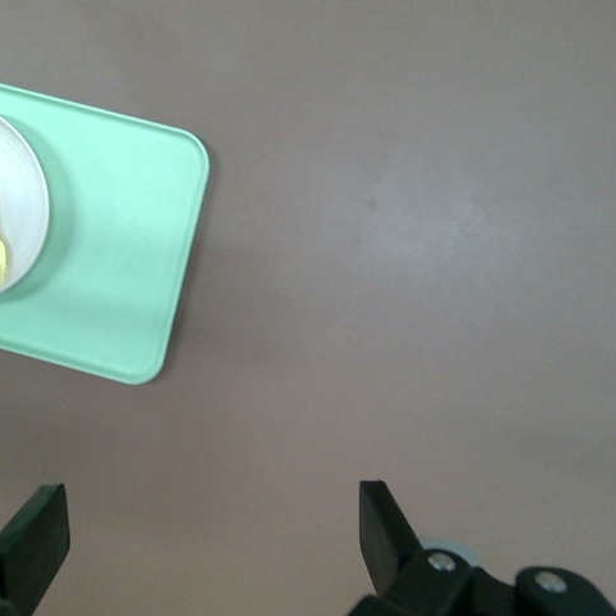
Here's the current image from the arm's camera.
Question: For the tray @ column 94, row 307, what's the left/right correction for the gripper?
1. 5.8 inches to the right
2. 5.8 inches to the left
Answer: 2

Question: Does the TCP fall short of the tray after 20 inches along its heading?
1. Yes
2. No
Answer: 2

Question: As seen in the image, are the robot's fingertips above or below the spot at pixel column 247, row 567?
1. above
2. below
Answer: 1

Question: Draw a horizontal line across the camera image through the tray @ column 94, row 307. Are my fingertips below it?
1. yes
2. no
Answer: 1

